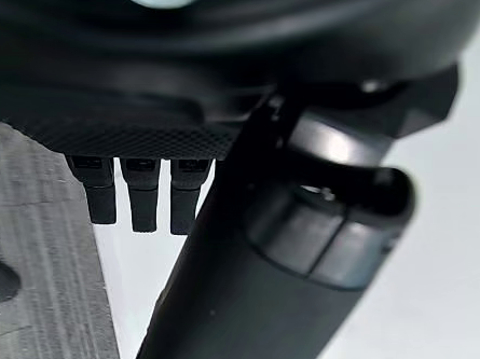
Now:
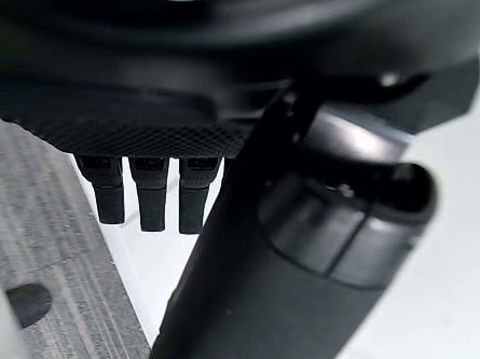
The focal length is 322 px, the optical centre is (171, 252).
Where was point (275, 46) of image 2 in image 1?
on the gripper
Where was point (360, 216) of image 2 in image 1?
moved
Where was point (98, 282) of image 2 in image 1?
[73, 234]
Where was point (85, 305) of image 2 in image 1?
[56, 252]
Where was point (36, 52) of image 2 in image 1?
on the gripper
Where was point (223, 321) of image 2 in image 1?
on the gripper
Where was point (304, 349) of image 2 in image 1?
on the gripper
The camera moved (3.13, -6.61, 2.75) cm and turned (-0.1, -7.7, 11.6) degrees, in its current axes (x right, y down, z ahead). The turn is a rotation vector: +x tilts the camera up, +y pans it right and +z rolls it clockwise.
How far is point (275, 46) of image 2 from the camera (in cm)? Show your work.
Same point in image 1: it moves with the camera, so can't triangulate
Estimated depth ≈ 4.3 cm
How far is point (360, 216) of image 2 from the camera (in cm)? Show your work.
Same point in image 1: it moved, so can't triangulate
Estimated depth ≈ 4.5 cm
